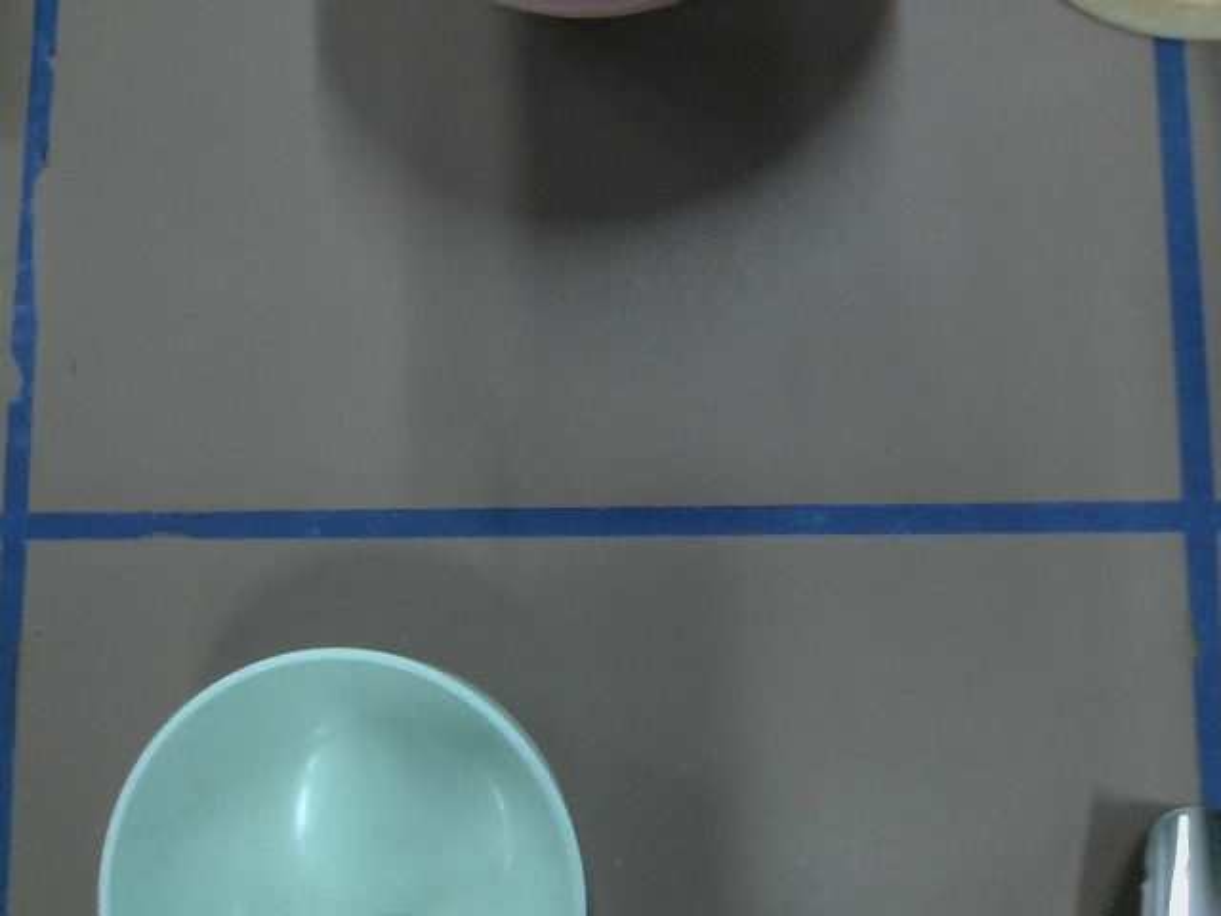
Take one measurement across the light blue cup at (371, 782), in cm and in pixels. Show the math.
Actual size ≈ 12.2 cm
Edges: (126, 782), (554, 782)
Apparent size = 554 - 126 = 428 px
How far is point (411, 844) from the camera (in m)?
0.289
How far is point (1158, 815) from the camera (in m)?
0.272
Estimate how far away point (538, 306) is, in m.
0.302
